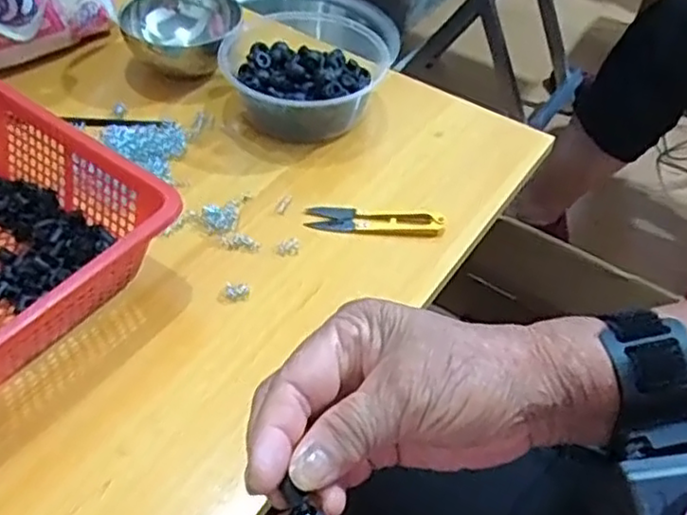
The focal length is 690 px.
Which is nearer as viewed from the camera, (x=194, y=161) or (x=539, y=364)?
(x=539, y=364)

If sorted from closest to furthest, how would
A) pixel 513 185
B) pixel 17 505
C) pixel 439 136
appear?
pixel 17 505
pixel 513 185
pixel 439 136

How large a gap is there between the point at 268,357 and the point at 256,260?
8.2 cm

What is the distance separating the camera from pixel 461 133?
61.1 centimetres

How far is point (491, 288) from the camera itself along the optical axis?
1003mm

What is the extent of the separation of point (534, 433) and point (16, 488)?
0.282 metres

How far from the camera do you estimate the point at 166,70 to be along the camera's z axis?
61.6cm

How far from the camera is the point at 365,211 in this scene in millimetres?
542

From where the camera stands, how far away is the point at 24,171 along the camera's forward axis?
0.523 meters

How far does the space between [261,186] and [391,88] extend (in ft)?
0.583

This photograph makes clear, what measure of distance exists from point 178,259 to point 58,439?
5.95 inches

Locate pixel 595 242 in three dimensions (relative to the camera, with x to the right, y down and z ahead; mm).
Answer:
(432, -25, 1182)

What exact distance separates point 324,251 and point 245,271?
0.201ft

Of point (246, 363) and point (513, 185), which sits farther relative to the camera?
point (513, 185)

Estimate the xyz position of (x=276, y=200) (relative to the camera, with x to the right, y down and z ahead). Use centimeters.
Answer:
(-5.3, -4.5, 54.1)

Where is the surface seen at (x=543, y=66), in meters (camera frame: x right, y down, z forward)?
(0.485, -0.463, 1.675)

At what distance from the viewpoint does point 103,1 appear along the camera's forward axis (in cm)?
65.7

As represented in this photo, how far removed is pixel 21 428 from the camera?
406mm

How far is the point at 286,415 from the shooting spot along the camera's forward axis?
0.858ft

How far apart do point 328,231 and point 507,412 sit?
27.9 centimetres

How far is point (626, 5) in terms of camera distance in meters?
1.748

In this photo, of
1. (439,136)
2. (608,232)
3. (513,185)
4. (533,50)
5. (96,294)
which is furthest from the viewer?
(533,50)

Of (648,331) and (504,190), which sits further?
(504,190)
